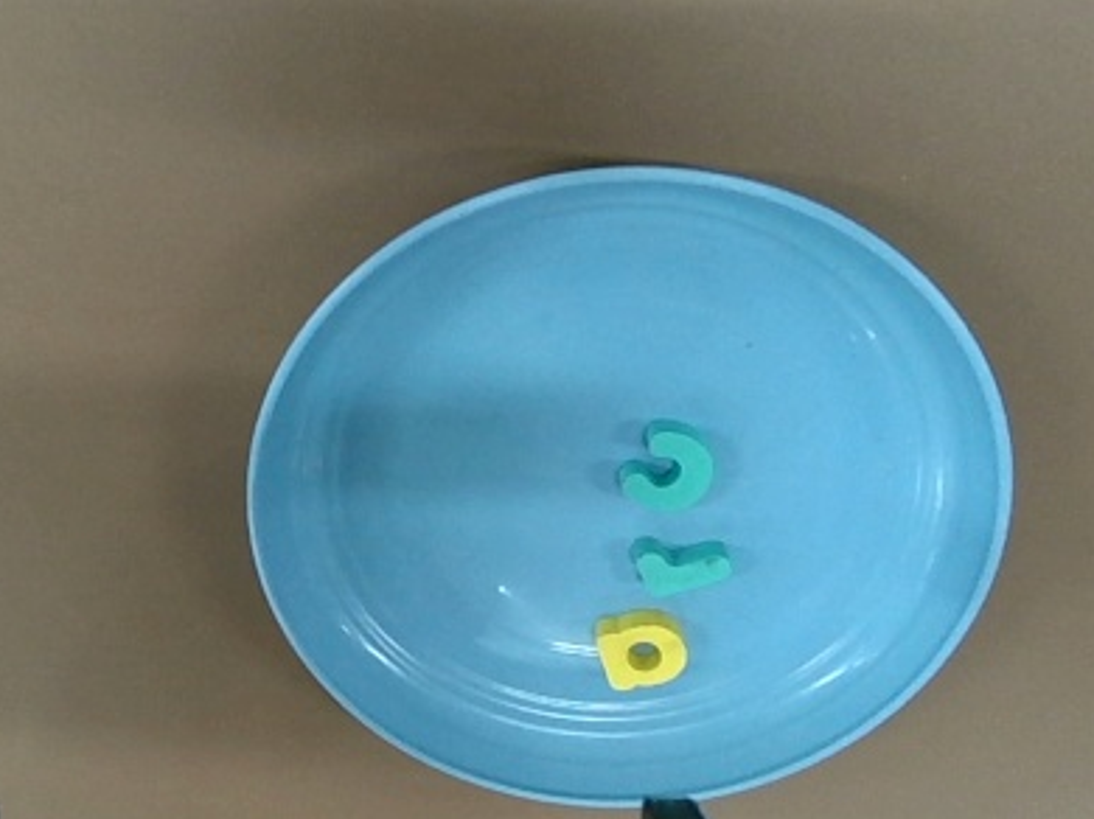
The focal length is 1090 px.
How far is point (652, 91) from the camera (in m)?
0.259
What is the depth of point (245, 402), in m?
0.306
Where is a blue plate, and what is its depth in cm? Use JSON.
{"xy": [444, 523], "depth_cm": 31.4}
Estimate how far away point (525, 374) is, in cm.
29.1
